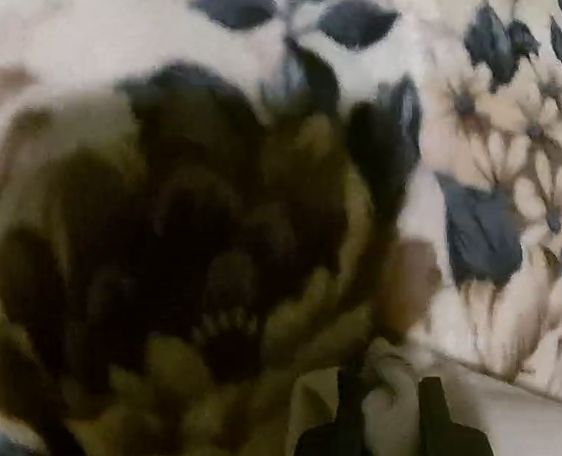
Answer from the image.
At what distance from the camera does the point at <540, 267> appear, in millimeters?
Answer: 159 millimeters.
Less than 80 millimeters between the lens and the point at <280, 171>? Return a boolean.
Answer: False
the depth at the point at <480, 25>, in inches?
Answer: 6.1 inches.
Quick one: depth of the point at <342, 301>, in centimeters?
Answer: 12.6 centimeters.
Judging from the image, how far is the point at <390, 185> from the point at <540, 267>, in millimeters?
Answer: 79 millimeters.
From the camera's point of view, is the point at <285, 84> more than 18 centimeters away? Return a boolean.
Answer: False
